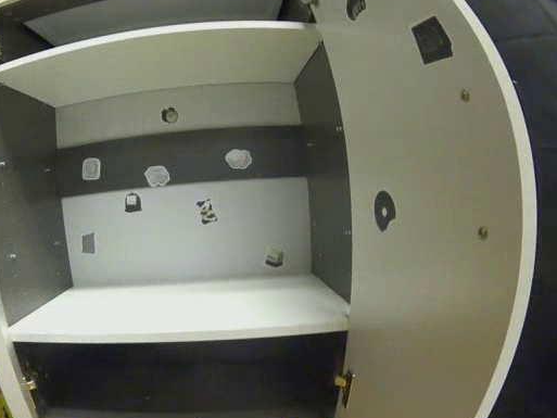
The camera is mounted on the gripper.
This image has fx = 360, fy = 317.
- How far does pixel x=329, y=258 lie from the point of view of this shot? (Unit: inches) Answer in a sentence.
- Pixel x=329, y=258 has a depth from the camera of 23.6in.
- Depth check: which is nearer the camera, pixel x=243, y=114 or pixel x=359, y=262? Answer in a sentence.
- Between pixel x=243, y=114 and pixel x=359, y=262, the one closer to the camera is pixel x=359, y=262.
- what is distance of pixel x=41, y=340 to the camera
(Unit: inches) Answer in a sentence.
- Looking through the camera, pixel x=41, y=340 is about 14.8in away.
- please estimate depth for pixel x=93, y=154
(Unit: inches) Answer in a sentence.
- The depth at pixel x=93, y=154 is 25.2in.
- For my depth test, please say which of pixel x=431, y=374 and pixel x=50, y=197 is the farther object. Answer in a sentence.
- Of pixel x=431, y=374 and pixel x=50, y=197, the more distant from the viewpoint is pixel x=50, y=197.
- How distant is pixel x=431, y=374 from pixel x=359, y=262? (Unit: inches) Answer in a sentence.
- Measured in 3D, the distance from pixel x=359, y=262 to pixel x=431, y=374 is 7.2in.
